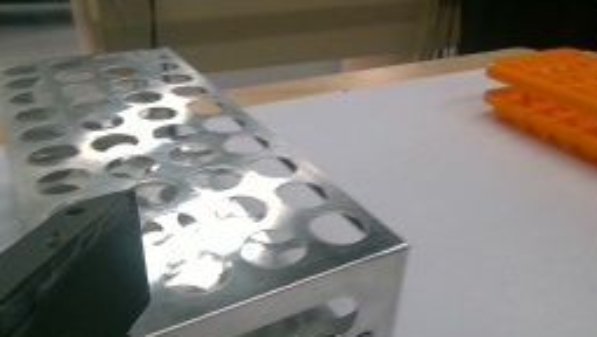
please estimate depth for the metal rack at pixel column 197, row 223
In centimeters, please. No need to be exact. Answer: The depth is 16 cm.
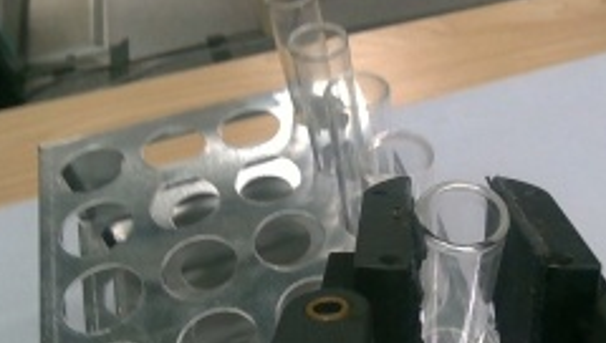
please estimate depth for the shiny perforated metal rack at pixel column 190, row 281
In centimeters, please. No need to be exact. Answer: The depth is 14 cm.
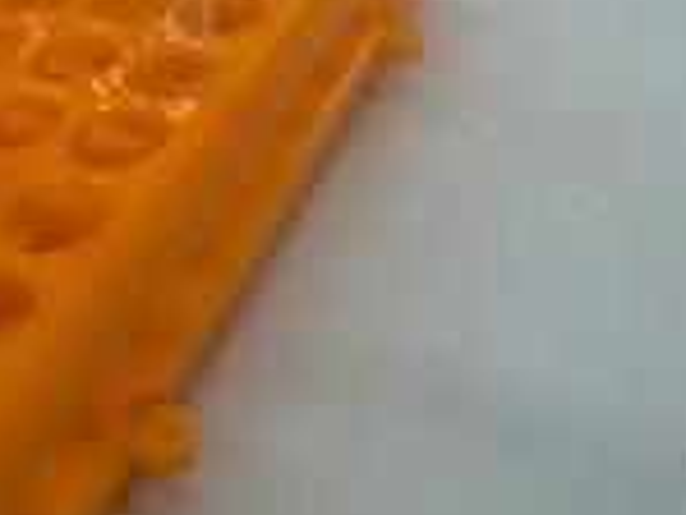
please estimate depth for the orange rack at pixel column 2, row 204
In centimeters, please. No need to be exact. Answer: The depth is 16 cm.
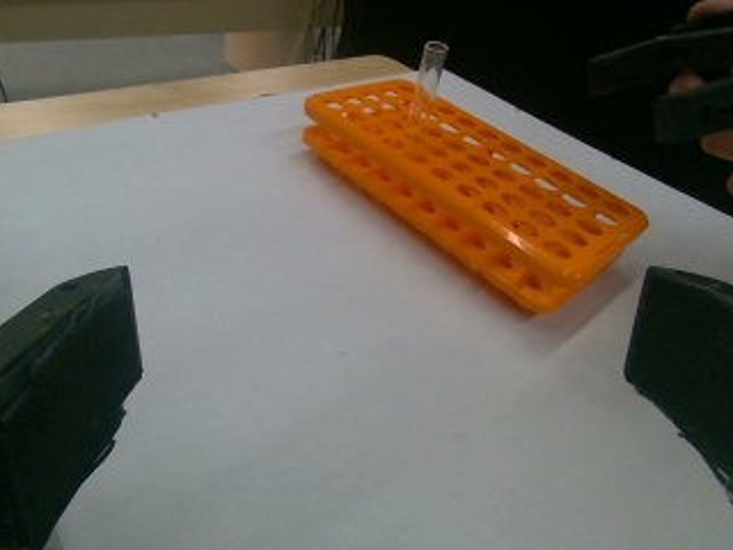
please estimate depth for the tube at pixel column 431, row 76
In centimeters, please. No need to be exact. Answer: The depth is 34 cm.
